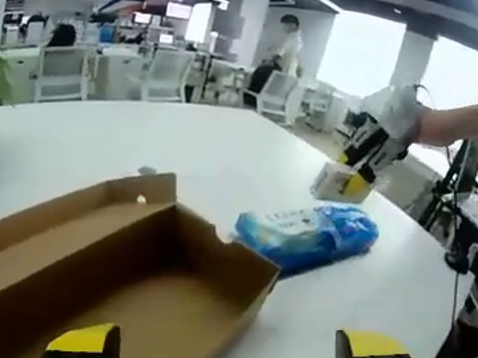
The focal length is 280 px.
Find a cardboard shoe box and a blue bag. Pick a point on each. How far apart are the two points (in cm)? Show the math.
Cardboard shoe box: pixel (107, 253), depth ≈ 28.1 cm
Blue bag: pixel (310, 237), depth ≈ 40.4 cm
Difference across the image ≈ 25.4 cm
Depth difference = 40.4 − 28.1 = 12.3 cm
Distance = √(difference across the image² + depth difference²) = √(25.4² + 12.3²) = 28.2 cm
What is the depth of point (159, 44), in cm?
292.9
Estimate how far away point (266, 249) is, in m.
0.39
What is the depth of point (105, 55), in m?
2.47
